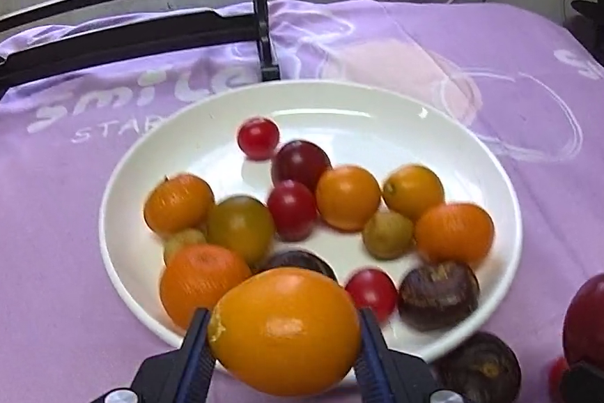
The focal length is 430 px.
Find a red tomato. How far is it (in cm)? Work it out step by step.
Location: (259, 138)
Endpoints: (258, 117), (258, 160)
Size in the image = 160 - 117 = 43 px
Real size ≈ 3.1 cm
Distance from the camera = focal length * real size / size in the image = 430 * 3.1 / 43 = 31.0 cm
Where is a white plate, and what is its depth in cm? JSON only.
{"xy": [371, 128], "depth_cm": 32.6}
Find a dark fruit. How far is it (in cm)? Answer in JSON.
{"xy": [437, 295], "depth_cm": 19.0}
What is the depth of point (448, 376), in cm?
17.9
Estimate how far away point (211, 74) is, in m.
0.413
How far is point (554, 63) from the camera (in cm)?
40.9
